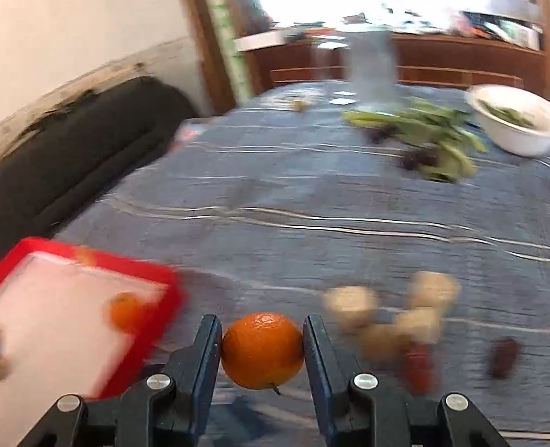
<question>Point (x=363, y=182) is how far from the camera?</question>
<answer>12.0 inches</answer>
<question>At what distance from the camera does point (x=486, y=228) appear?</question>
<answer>8.6 inches</answer>
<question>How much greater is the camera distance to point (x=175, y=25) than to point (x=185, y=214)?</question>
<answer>41.0 inches</answer>
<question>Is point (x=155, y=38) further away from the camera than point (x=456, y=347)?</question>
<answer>yep</answer>
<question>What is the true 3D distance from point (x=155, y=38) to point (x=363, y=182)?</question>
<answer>59.9 inches</answer>
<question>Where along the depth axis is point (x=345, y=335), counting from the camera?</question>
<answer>6.9 inches</answer>
